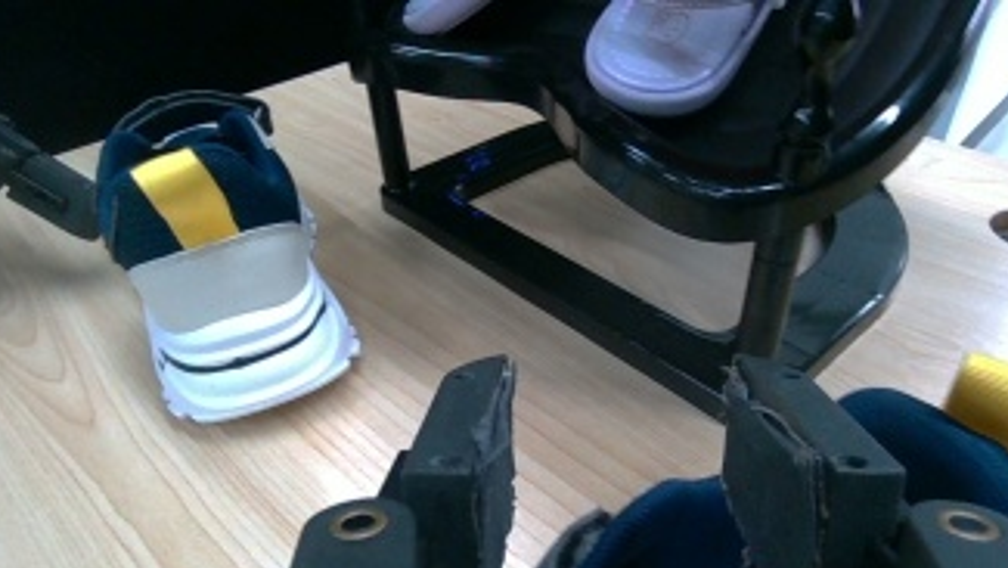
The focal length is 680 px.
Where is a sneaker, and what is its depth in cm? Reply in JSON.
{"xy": [206, 221], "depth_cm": 23.5}
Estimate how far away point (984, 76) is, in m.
1.56
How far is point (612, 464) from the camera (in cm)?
26.2
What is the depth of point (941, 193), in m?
0.41
